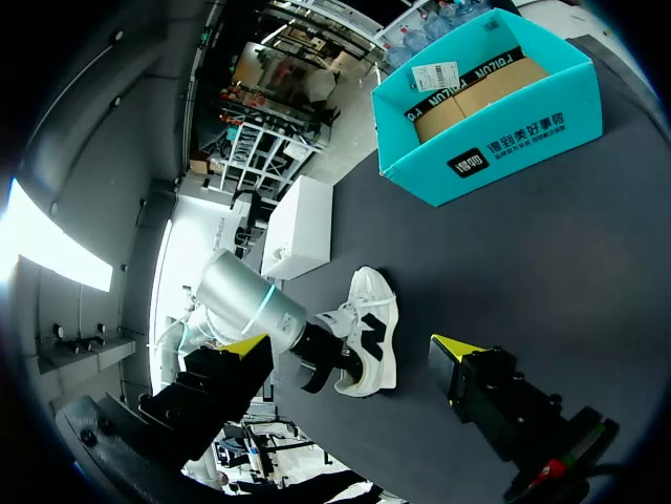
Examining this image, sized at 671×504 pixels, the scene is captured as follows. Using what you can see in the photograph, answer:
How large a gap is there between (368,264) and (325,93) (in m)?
4.627

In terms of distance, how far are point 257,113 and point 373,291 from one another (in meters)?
3.305

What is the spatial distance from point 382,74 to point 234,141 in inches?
97.98

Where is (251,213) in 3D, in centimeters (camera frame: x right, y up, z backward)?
(-169.6, 75.7, -340.2)

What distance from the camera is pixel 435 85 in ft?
1.233

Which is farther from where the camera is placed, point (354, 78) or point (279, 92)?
point (279, 92)

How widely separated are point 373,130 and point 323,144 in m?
1.260

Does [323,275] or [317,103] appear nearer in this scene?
[323,275]

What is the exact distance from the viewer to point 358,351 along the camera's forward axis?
39.8 cm

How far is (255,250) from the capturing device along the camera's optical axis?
2.001 m

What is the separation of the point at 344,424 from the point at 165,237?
4850 millimetres

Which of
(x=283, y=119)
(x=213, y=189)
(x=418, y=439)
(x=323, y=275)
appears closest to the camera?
(x=418, y=439)

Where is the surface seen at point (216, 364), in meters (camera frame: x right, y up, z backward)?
(-0.049, -0.039, -0.062)

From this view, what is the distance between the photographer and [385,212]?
55.3 cm

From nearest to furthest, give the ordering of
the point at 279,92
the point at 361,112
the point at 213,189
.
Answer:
1. the point at 361,112
2. the point at 279,92
3. the point at 213,189

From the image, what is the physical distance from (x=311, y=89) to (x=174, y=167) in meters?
3.388

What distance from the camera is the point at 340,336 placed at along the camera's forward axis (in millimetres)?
397

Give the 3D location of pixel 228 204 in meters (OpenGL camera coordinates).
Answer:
(-2.649, 1.164, -4.103)

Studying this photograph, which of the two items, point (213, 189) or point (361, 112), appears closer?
point (361, 112)

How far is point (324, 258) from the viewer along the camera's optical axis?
0.720 metres

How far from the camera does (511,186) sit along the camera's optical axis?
290 millimetres

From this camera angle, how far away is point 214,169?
3.656 meters

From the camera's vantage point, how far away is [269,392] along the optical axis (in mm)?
1195
